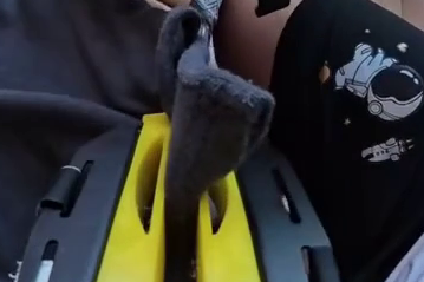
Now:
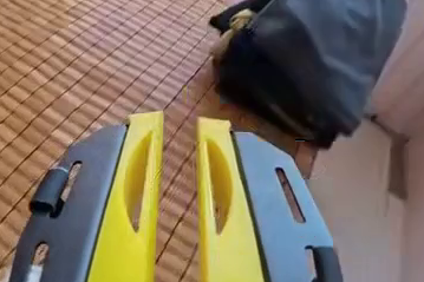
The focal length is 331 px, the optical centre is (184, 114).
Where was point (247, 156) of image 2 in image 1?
moved
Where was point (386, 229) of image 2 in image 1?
hidden
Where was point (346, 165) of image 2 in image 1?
out of view
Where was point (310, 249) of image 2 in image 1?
on the gripper
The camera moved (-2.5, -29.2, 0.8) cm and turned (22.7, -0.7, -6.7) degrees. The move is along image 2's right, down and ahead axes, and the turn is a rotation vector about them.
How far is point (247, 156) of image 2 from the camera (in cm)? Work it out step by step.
In image 1: it moved, so can't triangulate
Depth by eye ~ 10.1 cm
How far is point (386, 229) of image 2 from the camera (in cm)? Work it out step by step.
In image 1: hidden, so can't triangulate
Depth by eye ~ 105.4 cm
